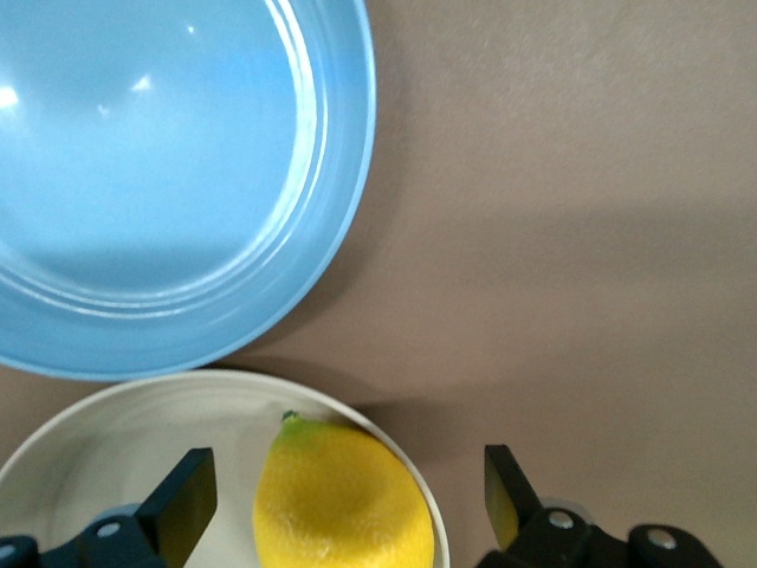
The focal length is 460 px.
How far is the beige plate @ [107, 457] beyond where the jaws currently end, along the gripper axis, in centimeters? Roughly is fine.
4 cm from the fingertips.
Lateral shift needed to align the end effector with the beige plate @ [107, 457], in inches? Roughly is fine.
4 in to the left.
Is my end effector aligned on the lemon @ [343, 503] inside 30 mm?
Yes
